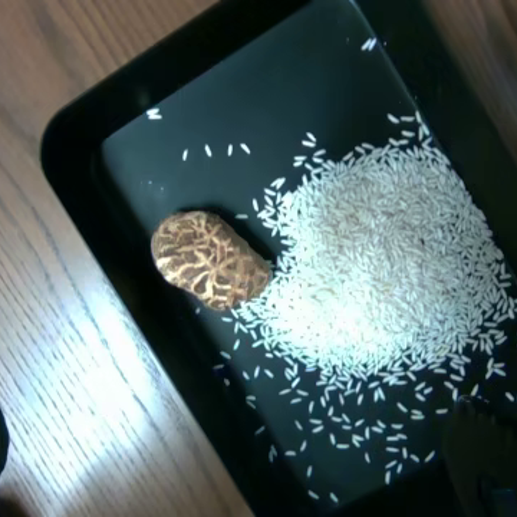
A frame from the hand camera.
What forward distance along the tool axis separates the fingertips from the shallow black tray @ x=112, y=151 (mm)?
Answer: roughly 188 millimeters
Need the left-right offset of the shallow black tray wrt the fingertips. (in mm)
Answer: 62 millimeters to the left
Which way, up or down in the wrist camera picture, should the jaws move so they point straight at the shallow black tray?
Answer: up
